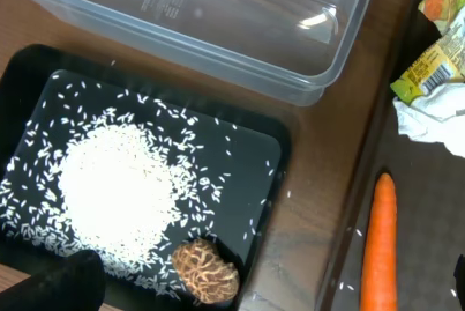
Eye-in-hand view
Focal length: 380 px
- Which of the orange carrot or the white tissue survives longer if the picture is cropped upward from its bottom?
- the white tissue
- Viewed upside down, would the white tissue look higher in the photo than the orange carrot?
- no
- From the wrist camera's view, if the gripper slides right, is it moving toward or away from the orange carrot?
- toward
